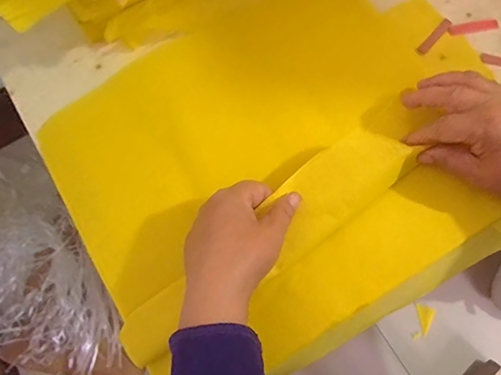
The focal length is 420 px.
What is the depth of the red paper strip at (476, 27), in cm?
43.2
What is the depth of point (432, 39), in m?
0.428
